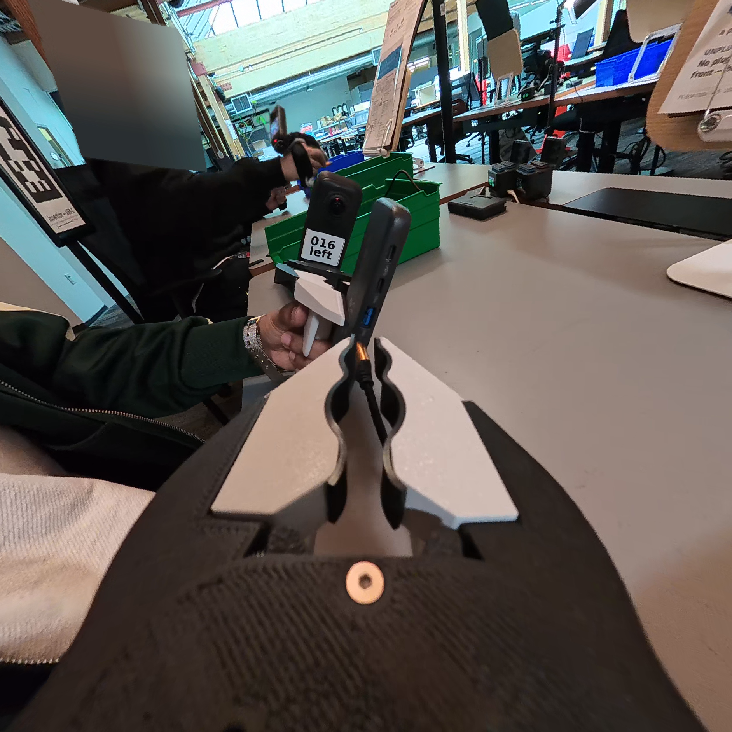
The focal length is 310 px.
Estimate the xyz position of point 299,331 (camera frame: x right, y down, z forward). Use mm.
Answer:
(-61, -31, 284)

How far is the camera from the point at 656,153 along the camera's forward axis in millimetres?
2326

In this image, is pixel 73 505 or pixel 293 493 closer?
pixel 293 493

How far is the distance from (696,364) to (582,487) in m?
0.150

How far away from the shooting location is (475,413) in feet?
0.294

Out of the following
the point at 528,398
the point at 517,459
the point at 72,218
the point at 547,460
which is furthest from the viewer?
the point at 72,218

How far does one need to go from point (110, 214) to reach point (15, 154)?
0.420m

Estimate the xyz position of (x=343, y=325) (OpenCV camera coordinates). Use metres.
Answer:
(-0.014, -0.024, 0.189)

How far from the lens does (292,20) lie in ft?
16.339

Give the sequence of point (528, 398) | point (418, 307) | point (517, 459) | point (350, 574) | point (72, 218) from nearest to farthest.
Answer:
1. point (350, 574)
2. point (517, 459)
3. point (528, 398)
4. point (418, 307)
5. point (72, 218)

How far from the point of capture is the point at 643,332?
0.285m

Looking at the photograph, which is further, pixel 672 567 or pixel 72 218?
pixel 72 218

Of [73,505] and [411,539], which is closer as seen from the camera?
[411,539]

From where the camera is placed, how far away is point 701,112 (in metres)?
0.250

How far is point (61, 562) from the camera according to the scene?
207 millimetres

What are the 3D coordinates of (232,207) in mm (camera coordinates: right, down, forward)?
(-399, -474, 940)

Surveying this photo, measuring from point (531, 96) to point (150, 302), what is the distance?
8.424ft

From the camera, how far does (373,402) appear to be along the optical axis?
0.152 metres

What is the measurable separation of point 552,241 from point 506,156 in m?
3.322

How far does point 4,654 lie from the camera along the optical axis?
164mm

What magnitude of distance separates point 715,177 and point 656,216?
8.512 feet

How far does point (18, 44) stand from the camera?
3.683 meters

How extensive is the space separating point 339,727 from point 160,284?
4.105 ft
